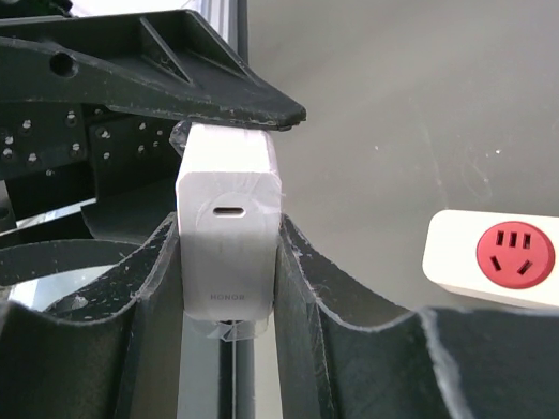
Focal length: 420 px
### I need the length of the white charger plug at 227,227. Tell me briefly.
Roughly 62 mm.

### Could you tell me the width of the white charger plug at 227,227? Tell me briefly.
Approximately 29 mm.

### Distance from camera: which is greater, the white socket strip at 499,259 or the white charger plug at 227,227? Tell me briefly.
Probably the white socket strip.

